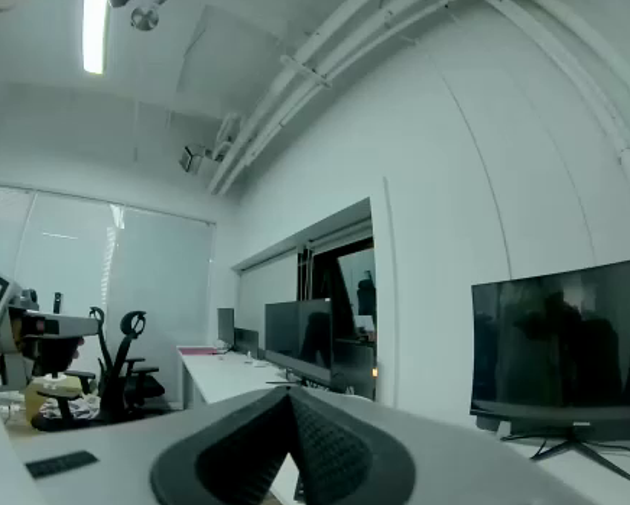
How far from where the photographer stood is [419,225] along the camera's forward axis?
3.106ft

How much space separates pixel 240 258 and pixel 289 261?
87.6cm

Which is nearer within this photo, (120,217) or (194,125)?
(120,217)

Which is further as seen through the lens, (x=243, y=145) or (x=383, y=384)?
(x=243, y=145)

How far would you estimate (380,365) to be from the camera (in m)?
0.91

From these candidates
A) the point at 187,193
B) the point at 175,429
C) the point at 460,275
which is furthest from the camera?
the point at 187,193

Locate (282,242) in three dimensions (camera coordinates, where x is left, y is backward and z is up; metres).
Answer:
(0.279, -1.852, 0.090)

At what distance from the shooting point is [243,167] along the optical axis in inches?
92.34

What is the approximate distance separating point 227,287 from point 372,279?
1.97 metres

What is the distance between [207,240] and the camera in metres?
2.64

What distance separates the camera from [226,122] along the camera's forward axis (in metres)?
2.14

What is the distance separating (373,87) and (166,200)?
256.2 cm

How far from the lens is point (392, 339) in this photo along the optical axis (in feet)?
2.96

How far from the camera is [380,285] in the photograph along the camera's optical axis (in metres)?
1.02

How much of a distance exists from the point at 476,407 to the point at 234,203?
3219 millimetres

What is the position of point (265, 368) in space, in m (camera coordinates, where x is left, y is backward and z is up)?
(0.354, -1.407, -0.844)

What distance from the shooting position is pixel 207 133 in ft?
9.41

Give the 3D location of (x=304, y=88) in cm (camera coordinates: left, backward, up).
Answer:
(5.5, -148.3, 125.7)

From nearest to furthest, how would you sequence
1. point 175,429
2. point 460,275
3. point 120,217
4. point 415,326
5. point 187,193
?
point 175,429
point 460,275
point 415,326
point 120,217
point 187,193

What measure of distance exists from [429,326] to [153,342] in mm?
2679

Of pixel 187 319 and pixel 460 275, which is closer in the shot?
pixel 460 275

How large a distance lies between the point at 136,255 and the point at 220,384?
2019mm

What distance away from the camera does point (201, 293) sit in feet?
8.03
